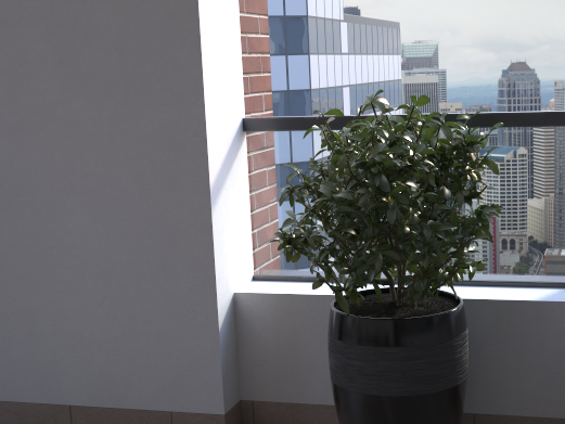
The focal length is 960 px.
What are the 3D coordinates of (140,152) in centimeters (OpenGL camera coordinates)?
(-47, 20, -329)

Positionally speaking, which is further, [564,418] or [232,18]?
[232,18]

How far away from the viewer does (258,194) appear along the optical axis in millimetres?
3547

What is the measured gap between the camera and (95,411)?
3.51 metres

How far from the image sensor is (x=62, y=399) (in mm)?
3550

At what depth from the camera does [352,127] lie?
9.41 feet

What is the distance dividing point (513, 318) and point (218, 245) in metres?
1.02

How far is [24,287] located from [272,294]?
90 centimetres

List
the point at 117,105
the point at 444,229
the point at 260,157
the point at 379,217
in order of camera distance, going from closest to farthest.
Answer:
the point at 444,229 < the point at 379,217 < the point at 117,105 < the point at 260,157

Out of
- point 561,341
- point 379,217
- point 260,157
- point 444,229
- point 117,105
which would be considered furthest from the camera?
point 260,157

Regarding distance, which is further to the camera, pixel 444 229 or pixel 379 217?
pixel 379 217

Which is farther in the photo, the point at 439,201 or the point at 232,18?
the point at 232,18

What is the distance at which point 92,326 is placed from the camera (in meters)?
3.46

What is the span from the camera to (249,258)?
11.7 feet

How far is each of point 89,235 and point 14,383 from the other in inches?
26.0

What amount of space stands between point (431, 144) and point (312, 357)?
964 mm

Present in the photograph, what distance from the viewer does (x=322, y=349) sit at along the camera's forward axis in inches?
132

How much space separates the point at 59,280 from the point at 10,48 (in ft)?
2.68

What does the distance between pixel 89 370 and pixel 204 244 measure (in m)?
0.66

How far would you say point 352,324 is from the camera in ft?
9.28

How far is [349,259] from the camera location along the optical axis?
9.27 feet

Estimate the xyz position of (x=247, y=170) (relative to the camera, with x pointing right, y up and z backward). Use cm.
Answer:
(-12, 15, -355)

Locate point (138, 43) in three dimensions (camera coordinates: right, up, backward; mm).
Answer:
(-470, 551, -3231)
